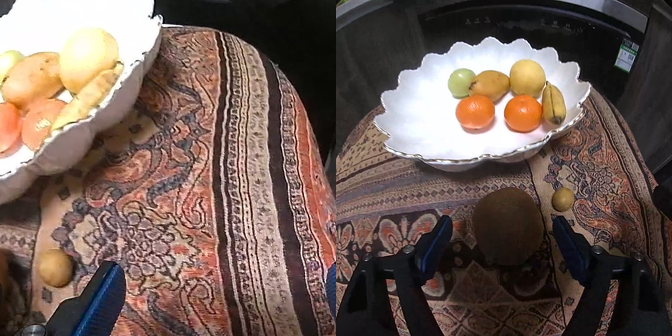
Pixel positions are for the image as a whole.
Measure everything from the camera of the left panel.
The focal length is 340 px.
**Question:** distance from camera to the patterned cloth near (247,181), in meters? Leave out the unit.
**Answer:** 0.222

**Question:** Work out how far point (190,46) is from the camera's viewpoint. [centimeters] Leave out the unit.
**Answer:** 33.2

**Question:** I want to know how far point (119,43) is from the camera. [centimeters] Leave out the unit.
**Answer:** 30.2

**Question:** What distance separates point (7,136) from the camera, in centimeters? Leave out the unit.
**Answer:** 25.8

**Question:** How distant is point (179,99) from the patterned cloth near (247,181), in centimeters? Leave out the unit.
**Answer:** 10.3

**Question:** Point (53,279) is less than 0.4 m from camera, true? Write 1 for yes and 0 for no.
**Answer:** 1

